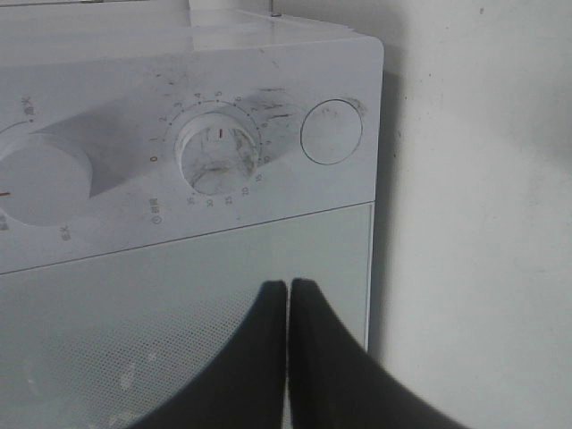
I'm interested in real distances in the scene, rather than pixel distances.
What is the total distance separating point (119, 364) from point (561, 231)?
22.9cm

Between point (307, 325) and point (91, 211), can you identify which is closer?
point (307, 325)

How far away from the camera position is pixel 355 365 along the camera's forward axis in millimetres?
77

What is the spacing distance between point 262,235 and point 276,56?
3.79 inches

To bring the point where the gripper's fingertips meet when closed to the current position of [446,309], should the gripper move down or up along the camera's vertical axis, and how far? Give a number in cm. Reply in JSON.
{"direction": "down", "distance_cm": 3.0}

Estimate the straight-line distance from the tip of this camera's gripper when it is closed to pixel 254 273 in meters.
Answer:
0.14

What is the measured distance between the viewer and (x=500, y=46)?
0.18 m

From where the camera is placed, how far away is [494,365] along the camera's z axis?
0.21 meters

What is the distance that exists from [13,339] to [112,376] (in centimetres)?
5.7

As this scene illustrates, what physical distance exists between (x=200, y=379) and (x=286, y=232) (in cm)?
18.3

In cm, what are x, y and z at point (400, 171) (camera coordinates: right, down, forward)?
(6.8, -1.5, 26.5)

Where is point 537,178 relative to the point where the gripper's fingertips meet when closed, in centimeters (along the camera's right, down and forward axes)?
(9.6, -3.8, 5.1)

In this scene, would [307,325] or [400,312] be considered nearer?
[307,325]

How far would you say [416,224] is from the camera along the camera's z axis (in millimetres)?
260

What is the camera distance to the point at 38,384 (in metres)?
0.24

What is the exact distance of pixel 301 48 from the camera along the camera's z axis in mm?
215

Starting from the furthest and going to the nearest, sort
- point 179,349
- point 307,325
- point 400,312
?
point 400,312
point 179,349
point 307,325

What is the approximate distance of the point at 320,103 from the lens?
229 mm

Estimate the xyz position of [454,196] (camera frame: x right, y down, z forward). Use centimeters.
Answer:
(8.3, -0.1, 22.1)

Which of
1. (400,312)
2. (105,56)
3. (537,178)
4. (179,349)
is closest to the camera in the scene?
(537,178)

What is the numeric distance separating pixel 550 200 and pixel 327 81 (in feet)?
0.37

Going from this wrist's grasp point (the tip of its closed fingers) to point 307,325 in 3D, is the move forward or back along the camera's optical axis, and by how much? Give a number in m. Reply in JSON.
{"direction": "back", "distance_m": 0.029}

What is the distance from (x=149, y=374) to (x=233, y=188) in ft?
0.43

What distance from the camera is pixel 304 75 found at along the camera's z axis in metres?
0.22

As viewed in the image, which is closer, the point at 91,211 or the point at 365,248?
the point at 91,211

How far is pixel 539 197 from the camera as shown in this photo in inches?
6.78

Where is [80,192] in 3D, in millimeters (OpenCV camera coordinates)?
(-87, -2, 192)
